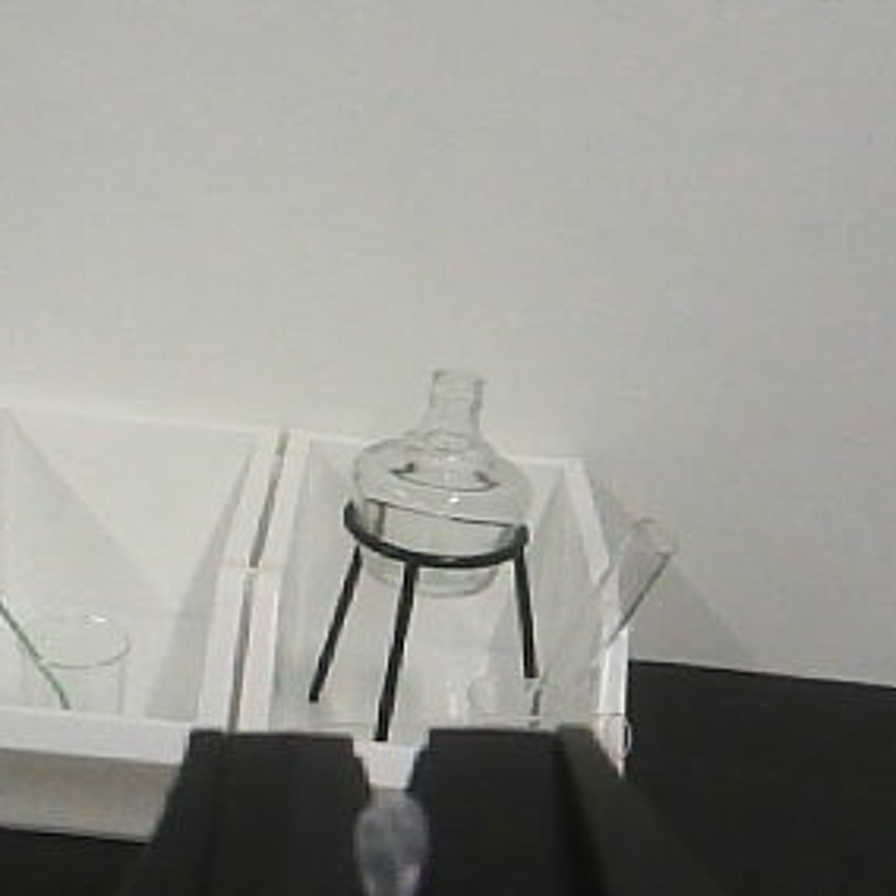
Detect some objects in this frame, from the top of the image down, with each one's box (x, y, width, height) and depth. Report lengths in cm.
1. glass bottle: [353, 369, 177, 227], 64.6 cm
2. white plastic bin: [237, 432, 391, 357], 67.8 cm
3. clear plastic cup: [16, 612, 113, 101], 66.2 cm

